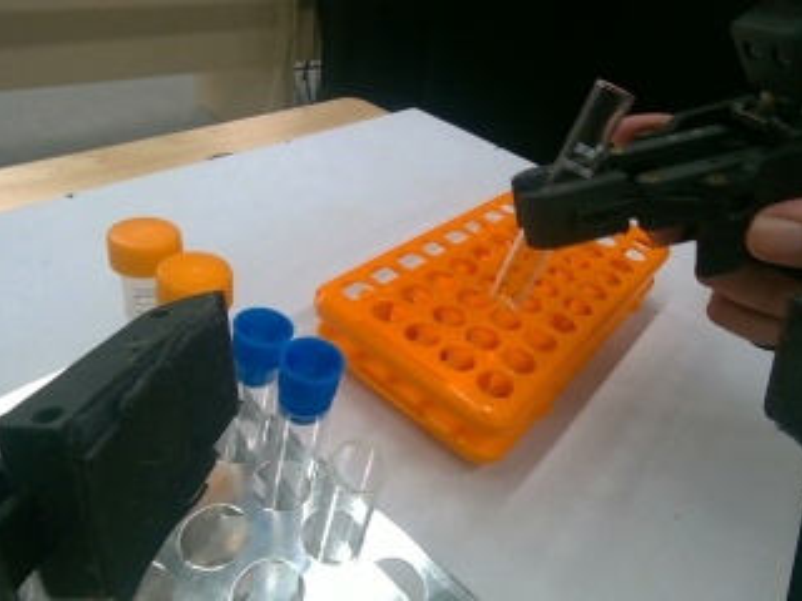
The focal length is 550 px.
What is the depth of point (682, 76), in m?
0.988
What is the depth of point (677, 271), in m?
0.465
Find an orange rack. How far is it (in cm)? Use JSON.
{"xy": [472, 361], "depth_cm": 26.7}
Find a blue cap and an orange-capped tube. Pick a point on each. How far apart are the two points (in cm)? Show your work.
Blue cap: pixel (264, 329), depth ≈ 15.1 cm
Orange-capped tube: pixel (194, 271), depth ≈ 15.6 cm
Difference across the image ≈ 2.7 cm
Depth difference = 15.6 - 15.1 = 0.5 cm
Straight-line distance = √(difference across the image² + depth difference²) = √(2.7² + 0.5²) = 2.7 cm
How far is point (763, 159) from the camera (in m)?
0.181
